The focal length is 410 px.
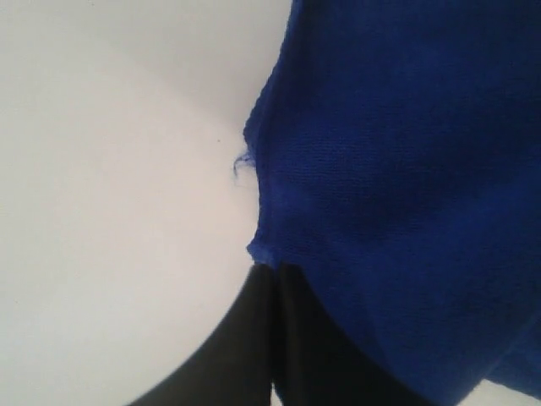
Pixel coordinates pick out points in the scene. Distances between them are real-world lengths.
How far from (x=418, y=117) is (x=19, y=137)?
236 millimetres

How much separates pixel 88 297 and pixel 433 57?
8.37 inches

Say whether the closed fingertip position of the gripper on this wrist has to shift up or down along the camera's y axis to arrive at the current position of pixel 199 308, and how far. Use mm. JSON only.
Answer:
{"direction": "down", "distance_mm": 28}

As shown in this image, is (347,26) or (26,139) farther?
(26,139)

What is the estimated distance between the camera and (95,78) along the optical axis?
23.0 cm

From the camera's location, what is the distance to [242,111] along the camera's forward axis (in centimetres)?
18.9

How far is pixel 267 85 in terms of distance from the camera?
0.179 meters

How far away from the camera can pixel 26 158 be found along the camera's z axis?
25.8 centimetres

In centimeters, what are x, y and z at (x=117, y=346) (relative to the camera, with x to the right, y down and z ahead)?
(-8.1, 8.7, 22.6)

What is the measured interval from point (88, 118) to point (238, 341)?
19.4 cm

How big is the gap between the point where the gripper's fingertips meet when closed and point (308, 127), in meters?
0.072

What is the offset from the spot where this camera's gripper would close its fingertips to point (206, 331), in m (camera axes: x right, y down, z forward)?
(-0.031, 0.038, 0.077)

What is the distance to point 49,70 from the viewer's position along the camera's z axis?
0.811ft

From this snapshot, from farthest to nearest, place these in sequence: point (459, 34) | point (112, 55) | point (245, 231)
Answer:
point (112, 55), point (245, 231), point (459, 34)

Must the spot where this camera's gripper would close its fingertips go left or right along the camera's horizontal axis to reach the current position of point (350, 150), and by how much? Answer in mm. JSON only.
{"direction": "right", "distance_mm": 29}

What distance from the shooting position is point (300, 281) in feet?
0.339

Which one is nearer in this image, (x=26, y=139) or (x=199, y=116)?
(x=199, y=116)

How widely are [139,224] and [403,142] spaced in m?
0.139

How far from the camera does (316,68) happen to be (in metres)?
0.165

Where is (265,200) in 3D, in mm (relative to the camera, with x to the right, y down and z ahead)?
(-1, 7, 177)

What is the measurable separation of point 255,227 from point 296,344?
0.110 m

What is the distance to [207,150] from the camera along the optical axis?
19.9cm

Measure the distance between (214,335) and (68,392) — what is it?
216 mm

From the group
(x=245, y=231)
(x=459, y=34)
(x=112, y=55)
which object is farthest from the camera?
(x=112, y=55)

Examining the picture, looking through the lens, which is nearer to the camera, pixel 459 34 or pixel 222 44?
pixel 459 34

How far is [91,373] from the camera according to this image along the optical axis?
23.5cm

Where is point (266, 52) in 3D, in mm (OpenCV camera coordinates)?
(-1, -58, 183)
